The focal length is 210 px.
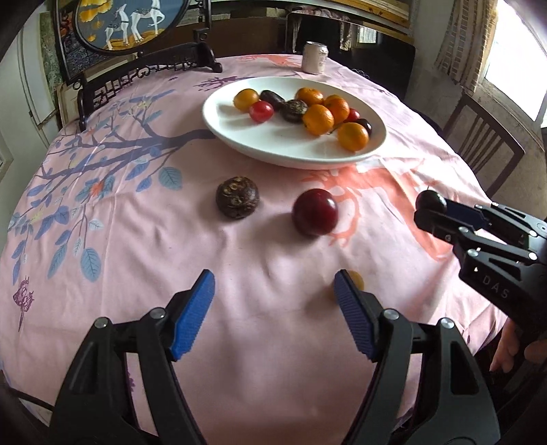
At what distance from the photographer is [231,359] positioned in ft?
0.382

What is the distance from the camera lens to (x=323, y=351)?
0.122 metres

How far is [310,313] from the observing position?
14.0 centimetres

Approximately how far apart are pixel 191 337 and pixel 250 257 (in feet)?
0.301

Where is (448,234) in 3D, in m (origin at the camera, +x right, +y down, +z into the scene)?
(0.127, 0.012, 0.113)

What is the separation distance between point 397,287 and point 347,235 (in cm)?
6.7

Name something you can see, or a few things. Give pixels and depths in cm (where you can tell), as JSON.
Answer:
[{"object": "small yellow fruit", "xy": [355, 279]}, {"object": "brown wrinkled fruit", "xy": [237, 196], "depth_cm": 17.4}, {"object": "red plum", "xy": [315, 212], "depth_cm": 16.0}]

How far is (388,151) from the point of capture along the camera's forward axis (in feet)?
0.860

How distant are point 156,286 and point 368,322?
15.0cm

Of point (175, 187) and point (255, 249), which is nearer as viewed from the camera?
point (255, 249)

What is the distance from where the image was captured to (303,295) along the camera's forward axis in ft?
0.487

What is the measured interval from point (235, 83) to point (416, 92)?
62.76 inches

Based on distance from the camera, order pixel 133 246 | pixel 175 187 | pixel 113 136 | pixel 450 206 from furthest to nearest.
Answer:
pixel 113 136 → pixel 175 187 → pixel 133 246 → pixel 450 206

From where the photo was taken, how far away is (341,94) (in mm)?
312

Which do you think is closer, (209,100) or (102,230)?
(102,230)

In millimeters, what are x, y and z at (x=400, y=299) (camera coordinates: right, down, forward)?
(108, 70, 146)

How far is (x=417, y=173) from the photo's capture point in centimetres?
24.2

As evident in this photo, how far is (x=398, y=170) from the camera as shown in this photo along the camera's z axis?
24.0 cm
